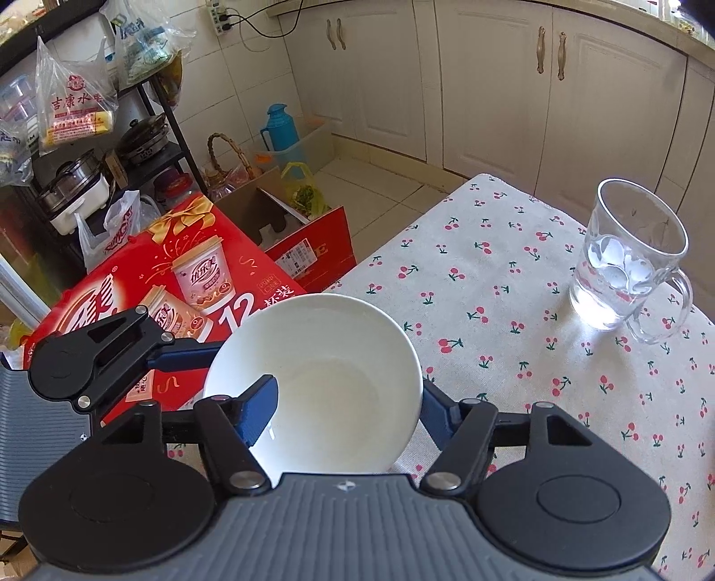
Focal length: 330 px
(1) Okay, pixel (406, 268) versus pixel (103, 183): which one's closer to the camera?
Solution: Pixel (406, 268).
(2) Estimate the true distance between pixel (118, 224) and pixel (363, 353). (Unit: cm)
Solution: 87 cm.
(3) How far back from the lens is pixel (118, 224)? (Unit: cm)
Solution: 72 cm.
(4) How much larger is the depth of pixel (192, 174) than that of pixel (363, 353)? (Unit: cm)
Solution: 92 cm.
(5) What's the z-distance of pixel (325, 537) from the camera? (Unit: cm)
Solution: 4 cm.
(6) How far are pixel (406, 268) and pixel (325, 537) from each other? (Unit: cm)
Solution: 25 cm.
(7) Tell me how far it is between pixel (192, 174) and pixel (601, 154). (Unit: cm)
Solution: 135 cm.
(8) So how far away from us is pixel (601, 154) in this picture? (Unit: cm)
Solution: 63 cm.
